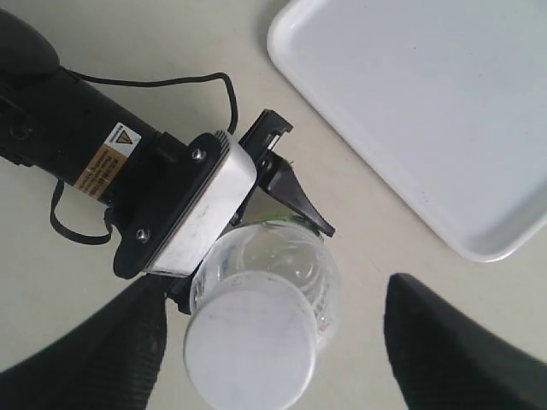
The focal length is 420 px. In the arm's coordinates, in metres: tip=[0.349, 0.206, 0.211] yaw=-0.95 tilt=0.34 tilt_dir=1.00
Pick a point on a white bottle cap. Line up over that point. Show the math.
White bottle cap: pixel (251, 339)
Going straight down, the gripper lands at: (277, 307)
Offset right in the image ≈ -0.007 m
Offset up in the image ≈ -0.008 m
Image right, in the arm's axes = (cos(yaw), sin(yaw)) = (cos(-0.95), sin(-0.95)) = (0.582, -0.813)
Image up, in the arm's axes = (-sin(yaw), cos(yaw)) = (0.813, 0.582)
Move = offset right · image right + offset up · image up = -0.007 · (0.582, -0.813) + (-0.008) · (0.813, 0.582) = (-0.011, 0.001) m
New position = tip + move = (0.349, 0.206) + (-0.011, 0.001) = (0.338, 0.207) m
Length of the move = √((-0.011)² + 0.001²) = 0.011 m
Already lined up (within 0.02 m)? 0.011 < 0.02, so yes
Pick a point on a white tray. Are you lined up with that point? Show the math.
White tray: pixel (432, 85)
Going straight down, the gripper lands at: (277, 307)
Offset right in the image ≈ 0.099 m
Offset up in the image ≈ 0.111 m
Image right, in the arm's axes = (cos(yaw), sin(yaw)) = (cos(-0.95), sin(-0.95)) = (0.582, -0.813)
Image up, in the arm's axes = (-sin(yaw), cos(yaw)) = (0.813, 0.582)
Move = offset right · image right + offset up · image up = 0.099 · (0.582, -0.813) + 0.111 · (0.813, 0.582) = (0.148, -0.016) m
New position = tip + move = (0.349, 0.206) + (0.148, -0.016) = (0.497, 0.190) m
Length of the move = √(0.148² + (-0.016)²) = 0.149 m
Lined up (within 0.02 m)? 0.149 ≥ 0.02, so no
